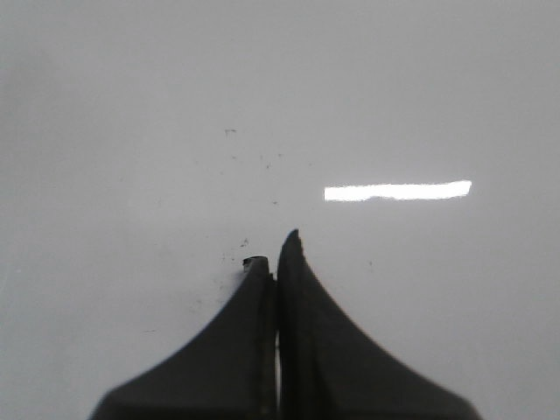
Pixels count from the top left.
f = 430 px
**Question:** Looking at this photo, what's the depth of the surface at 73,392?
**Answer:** 346 mm

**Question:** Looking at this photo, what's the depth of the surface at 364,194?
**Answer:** 348 mm

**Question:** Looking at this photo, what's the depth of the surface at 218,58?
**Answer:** 357 mm

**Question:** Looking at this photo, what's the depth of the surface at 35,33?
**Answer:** 366 mm

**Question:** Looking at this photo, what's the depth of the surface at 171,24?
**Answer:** 360 mm

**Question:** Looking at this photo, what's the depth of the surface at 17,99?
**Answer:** 363 mm

